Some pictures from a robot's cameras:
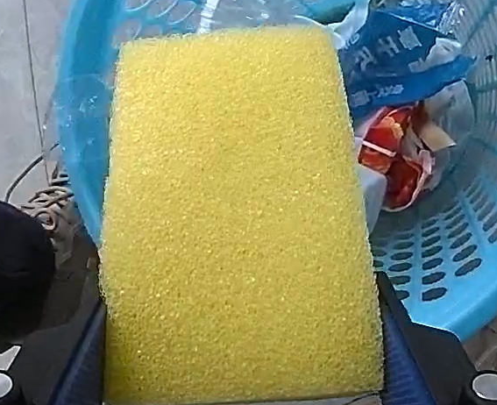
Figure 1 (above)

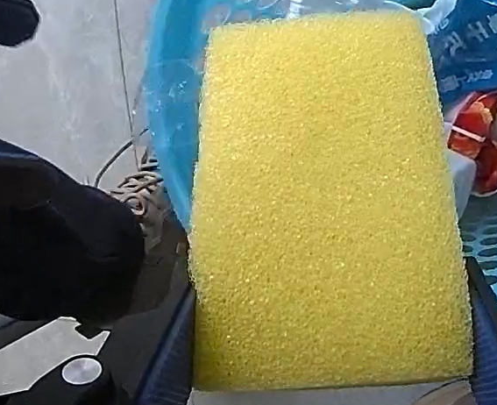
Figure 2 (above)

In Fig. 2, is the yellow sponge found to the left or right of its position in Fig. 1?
right
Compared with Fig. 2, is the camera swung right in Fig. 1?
yes
